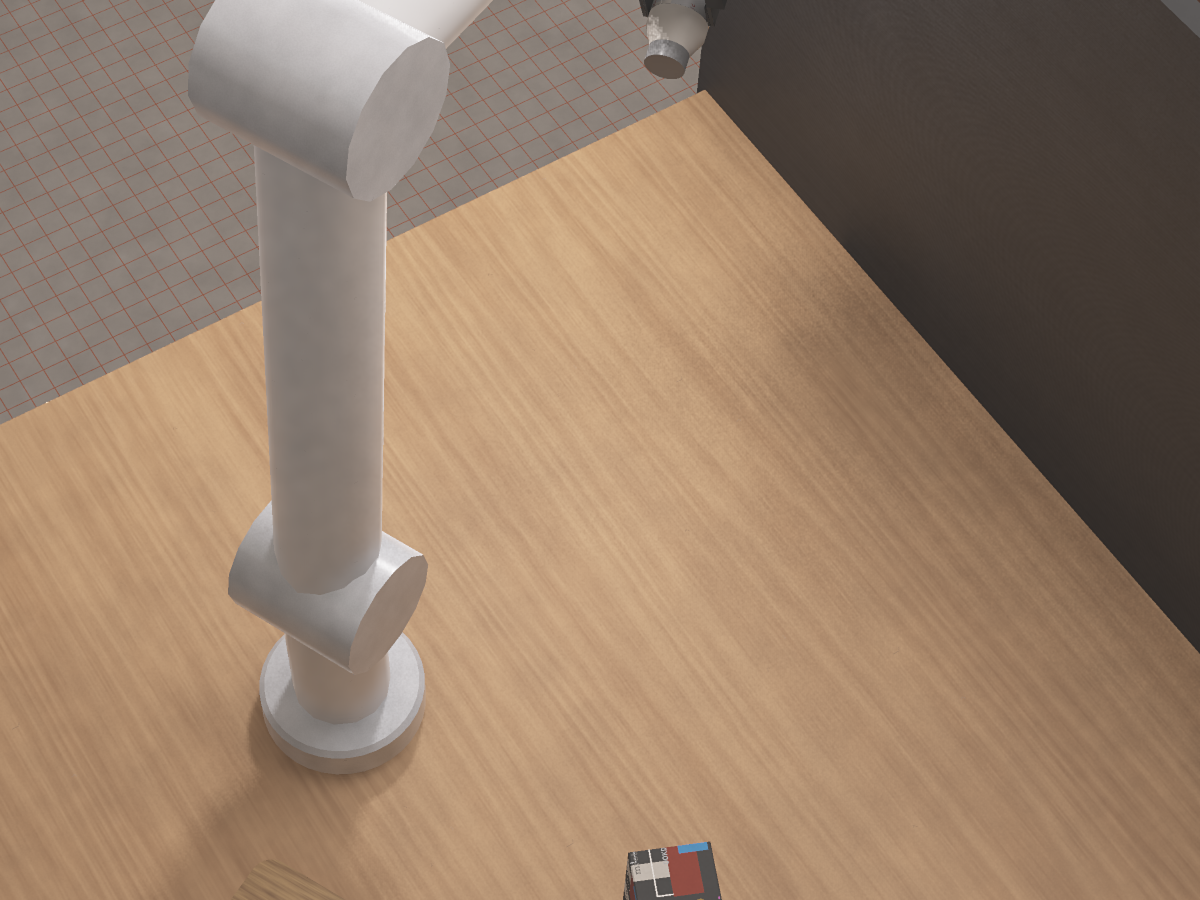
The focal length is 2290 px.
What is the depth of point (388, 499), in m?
1.817
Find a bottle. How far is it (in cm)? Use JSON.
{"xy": [674, 35], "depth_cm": 160.8}
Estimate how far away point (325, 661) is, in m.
1.587
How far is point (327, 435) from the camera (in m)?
1.378
